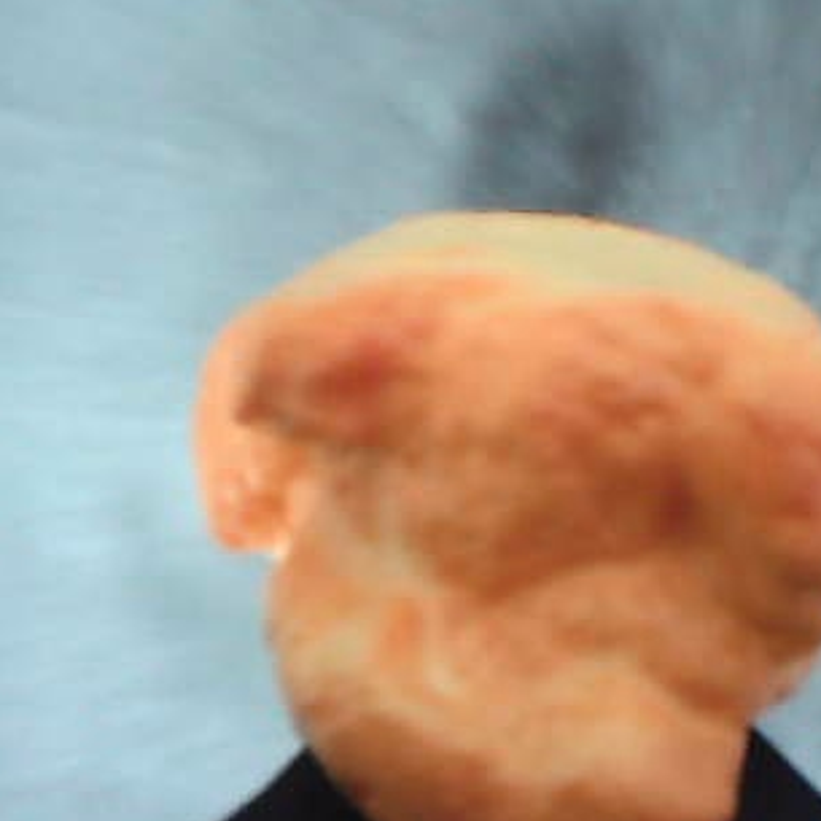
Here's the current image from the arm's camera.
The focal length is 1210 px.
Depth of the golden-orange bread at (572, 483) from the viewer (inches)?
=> 2.9 inches
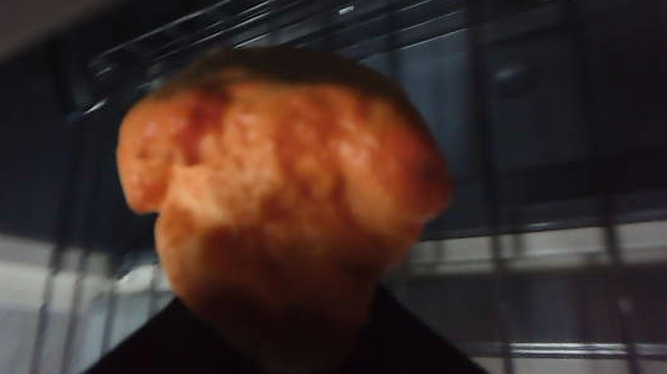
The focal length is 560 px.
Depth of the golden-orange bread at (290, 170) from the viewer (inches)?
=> 2.8 inches
